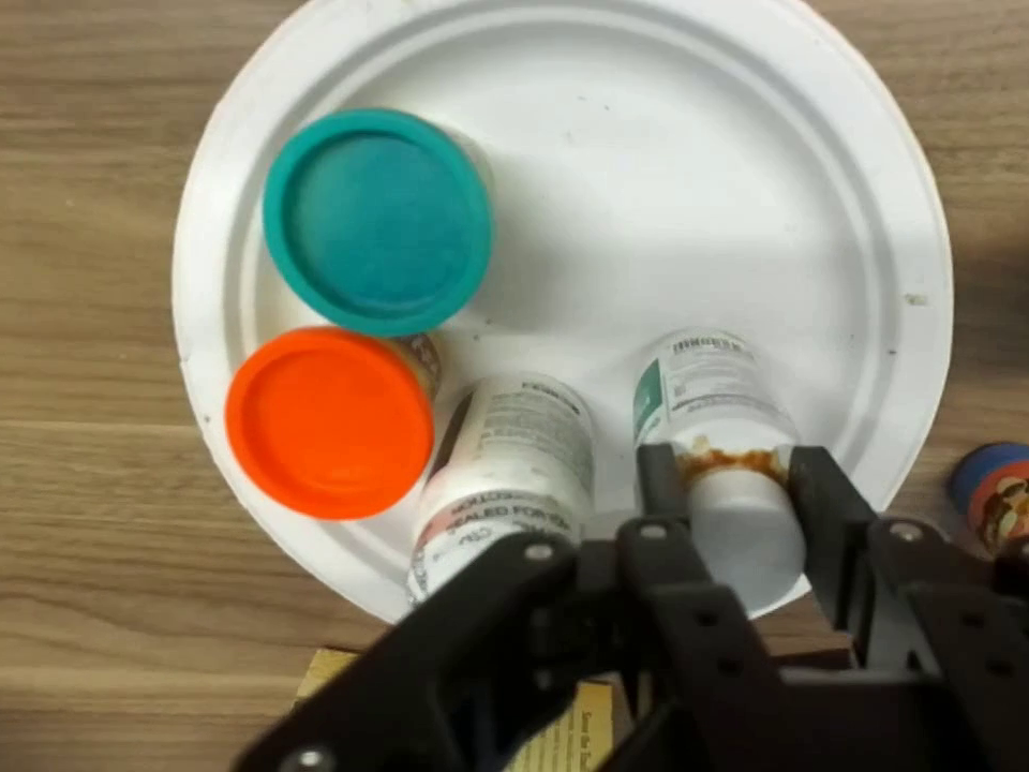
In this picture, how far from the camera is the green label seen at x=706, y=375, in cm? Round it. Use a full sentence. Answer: The estimated depth of the green label seen at x=706, y=375 from the camera is 20 centimetres.
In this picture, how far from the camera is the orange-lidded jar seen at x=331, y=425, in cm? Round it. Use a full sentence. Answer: The estimated depth of the orange-lidded jar seen at x=331, y=425 from the camera is 20 centimetres.
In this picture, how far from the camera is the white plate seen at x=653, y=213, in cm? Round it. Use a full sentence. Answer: The estimated depth of the white plate seen at x=653, y=213 from the camera is 22 centimetres.
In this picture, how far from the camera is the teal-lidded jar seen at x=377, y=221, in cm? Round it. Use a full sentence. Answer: The estimated depth of the teal-lidded jar seen at x=377, y=221 from the camera is 18 centimetres.
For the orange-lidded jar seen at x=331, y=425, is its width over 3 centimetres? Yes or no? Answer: yes
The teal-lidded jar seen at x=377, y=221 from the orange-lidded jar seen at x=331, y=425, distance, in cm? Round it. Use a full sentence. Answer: As the crow flies, the teal-lidded jar seen at x=377, y=221 to the orange-lidded jar seen at x=331, y=425 is 5 centimetres.
